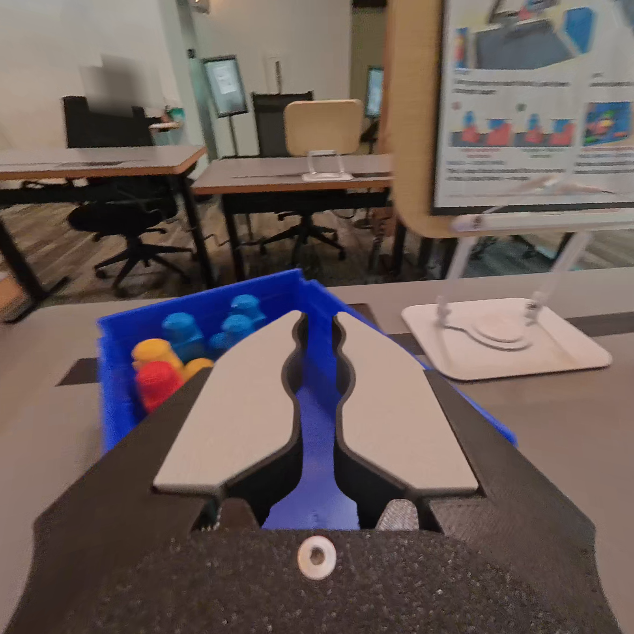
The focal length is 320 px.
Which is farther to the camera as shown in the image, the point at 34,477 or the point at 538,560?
the point at 34,477

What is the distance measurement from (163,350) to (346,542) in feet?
0.847

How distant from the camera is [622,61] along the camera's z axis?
30.4 cm

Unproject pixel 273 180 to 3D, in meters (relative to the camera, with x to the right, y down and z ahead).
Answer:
(-0.199, -0.628, 1.532)

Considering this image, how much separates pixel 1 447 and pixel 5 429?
0.080ft

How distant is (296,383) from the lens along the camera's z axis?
0.334 ft

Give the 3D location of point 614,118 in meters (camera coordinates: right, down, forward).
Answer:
(0.286, -0.189, 0.314)

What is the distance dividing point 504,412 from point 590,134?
11.22 inches

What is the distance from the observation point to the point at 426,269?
2151 mm

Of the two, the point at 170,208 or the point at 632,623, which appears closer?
the point at 632,623

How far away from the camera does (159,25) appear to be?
346.6 centimetres

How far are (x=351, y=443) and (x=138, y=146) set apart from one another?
2.597 meters

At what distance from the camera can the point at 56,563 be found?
1.93 inches

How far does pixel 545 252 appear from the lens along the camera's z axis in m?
2.399

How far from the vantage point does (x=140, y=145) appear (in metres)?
2.120

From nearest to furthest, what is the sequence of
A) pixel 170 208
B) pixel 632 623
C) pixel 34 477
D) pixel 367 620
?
pixel 367 620
pixel 632 623
pixel 34 477
pixel 170 208

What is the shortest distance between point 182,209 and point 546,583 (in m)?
4.122

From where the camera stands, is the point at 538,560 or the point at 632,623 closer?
the point at 538,560

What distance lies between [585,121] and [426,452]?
0.401 metres

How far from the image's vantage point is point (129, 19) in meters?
3.419

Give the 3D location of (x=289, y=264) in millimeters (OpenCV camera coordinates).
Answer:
(-198, -374, 2366)

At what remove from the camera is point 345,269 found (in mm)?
2297

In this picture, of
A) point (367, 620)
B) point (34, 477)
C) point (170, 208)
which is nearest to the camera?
point (367, 620)
